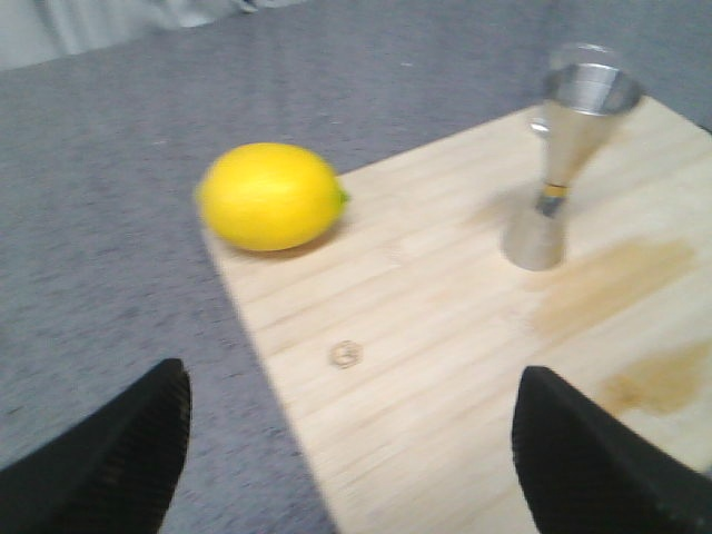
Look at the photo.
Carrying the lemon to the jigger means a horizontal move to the right in the frame.
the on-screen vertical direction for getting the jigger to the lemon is down
